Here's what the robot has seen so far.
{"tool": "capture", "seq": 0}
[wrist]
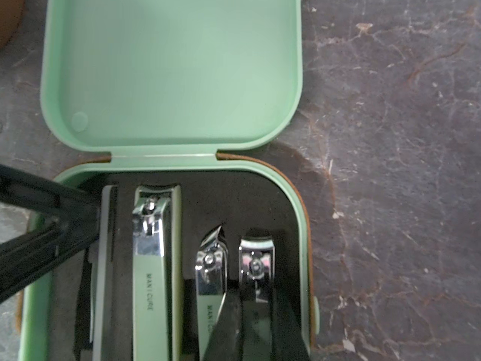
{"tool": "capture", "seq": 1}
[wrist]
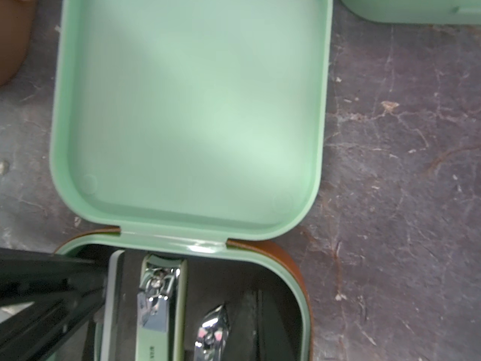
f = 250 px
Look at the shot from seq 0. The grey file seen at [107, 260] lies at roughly 4.3 in from the camera.
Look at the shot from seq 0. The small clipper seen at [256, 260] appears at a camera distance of 3.9 in.
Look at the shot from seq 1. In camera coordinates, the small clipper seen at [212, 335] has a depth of 4.1 in.
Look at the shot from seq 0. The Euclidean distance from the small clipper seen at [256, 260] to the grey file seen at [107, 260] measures 2.4 in.
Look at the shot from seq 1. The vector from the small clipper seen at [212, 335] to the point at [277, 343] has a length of 1.7 in.
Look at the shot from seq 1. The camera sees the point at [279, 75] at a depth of 4.2 in.
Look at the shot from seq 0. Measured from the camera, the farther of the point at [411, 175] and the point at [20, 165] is the point at [20, 165].
